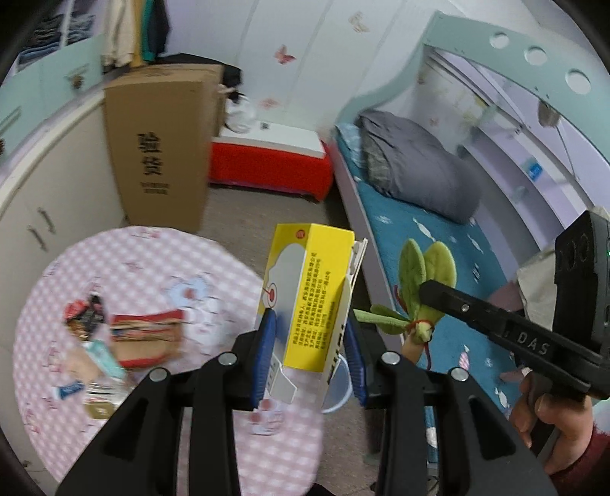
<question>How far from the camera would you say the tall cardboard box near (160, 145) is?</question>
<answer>74.2 cm</answer>
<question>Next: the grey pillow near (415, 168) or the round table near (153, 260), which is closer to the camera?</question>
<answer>the round table</answer>
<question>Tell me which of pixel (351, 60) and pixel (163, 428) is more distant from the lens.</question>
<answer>pixel (351, 60)</answer>
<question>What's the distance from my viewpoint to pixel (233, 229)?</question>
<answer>130.3 cm</answer>
